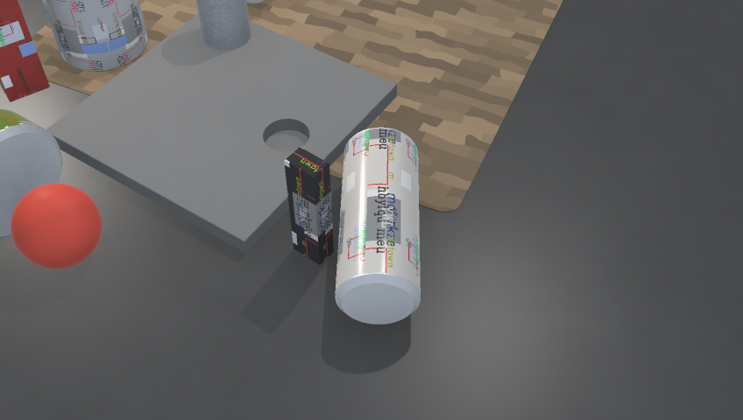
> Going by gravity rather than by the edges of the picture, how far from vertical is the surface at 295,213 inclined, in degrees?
0 deg
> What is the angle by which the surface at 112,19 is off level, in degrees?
90 deg
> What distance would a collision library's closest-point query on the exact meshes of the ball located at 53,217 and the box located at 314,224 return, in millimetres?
127 millimeters
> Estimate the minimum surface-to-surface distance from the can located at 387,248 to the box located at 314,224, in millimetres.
5 millimeters
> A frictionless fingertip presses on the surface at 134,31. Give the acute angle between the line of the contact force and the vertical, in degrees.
90 deg
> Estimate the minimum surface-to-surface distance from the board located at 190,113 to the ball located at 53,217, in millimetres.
40 millimeters
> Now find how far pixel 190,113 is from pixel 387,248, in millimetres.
224 millimeters
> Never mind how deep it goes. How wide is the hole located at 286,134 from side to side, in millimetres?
35 millimeters
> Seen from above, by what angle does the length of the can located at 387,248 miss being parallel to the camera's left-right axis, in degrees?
89 deg
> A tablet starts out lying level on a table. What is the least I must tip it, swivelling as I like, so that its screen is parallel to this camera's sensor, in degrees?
41 deg
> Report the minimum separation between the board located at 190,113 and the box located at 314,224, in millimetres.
24 millimeters
